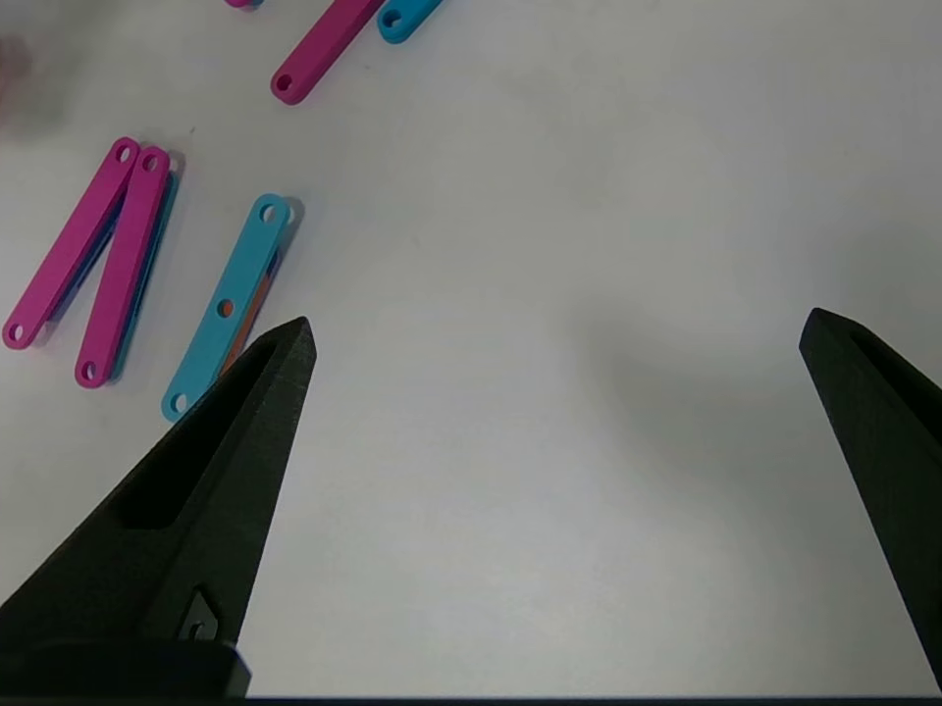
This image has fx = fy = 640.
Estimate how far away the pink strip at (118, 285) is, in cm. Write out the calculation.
Physical span ≈ 12.8 cm
Edges: (89, 387), (158, 148)
Span in pixels = sqrt((158 - 89)^2 + (387 - 148)^2) = 249 px
Depth = focal length * physical span / span in pixels = 640 * 12.8 / 249 = 32.9 cm
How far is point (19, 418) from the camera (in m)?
0.344
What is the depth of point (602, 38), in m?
0.287
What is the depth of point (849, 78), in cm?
25.6
